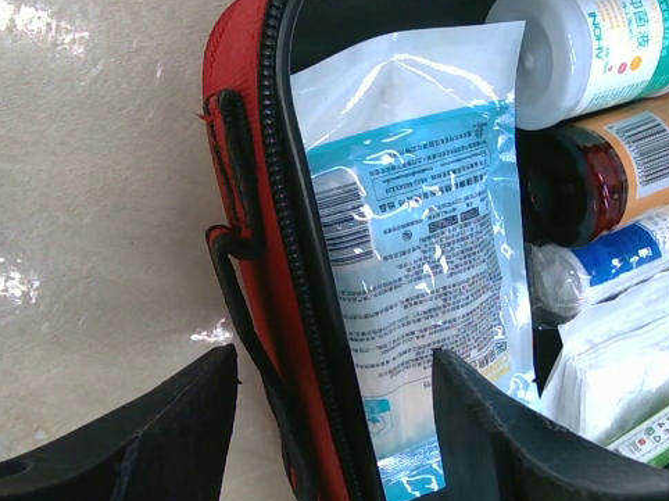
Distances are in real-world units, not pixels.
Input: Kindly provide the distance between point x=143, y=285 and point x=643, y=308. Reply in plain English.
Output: Roughly 20 centimetres.
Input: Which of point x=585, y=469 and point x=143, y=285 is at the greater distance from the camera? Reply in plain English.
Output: Point x=143, y=285 is the farther one.
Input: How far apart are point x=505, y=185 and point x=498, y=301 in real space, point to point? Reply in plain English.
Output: 5 centimetres or so.
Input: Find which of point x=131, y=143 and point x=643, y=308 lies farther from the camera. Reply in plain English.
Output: I think point x=643, y=308.
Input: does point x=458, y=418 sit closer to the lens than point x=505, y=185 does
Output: Yes
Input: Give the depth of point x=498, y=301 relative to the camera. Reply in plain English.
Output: Somewhere near 21 centimetres.
